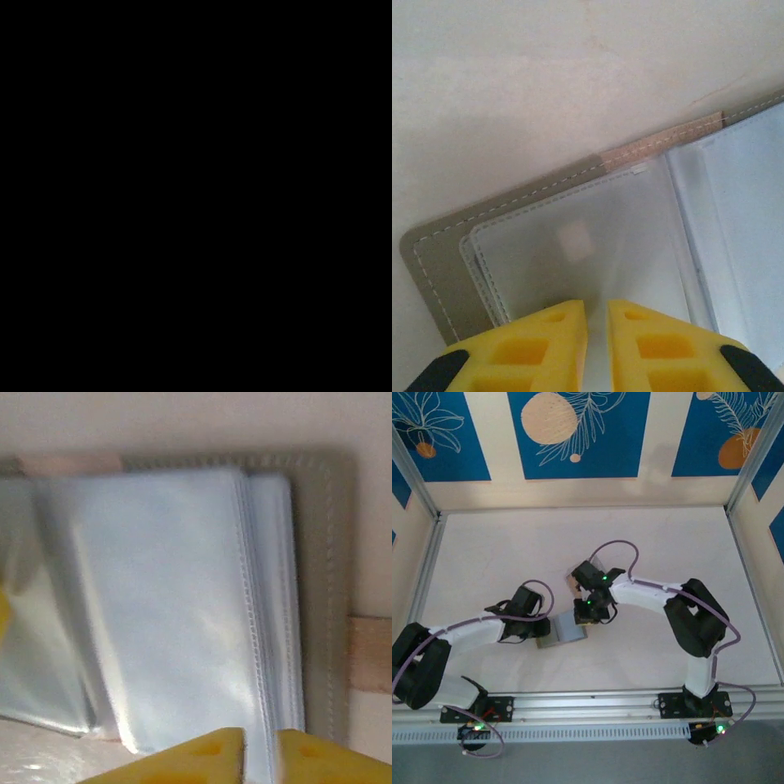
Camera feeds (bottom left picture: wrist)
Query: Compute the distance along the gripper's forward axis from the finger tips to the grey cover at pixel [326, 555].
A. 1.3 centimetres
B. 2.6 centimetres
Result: B. 2.6 centimetres
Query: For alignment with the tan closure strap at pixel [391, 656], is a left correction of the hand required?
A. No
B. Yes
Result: A. No
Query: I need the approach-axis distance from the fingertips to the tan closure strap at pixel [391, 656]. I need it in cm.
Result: 1.8 centimetres.
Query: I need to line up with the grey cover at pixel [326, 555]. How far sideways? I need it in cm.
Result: 1.6 centimetres right.
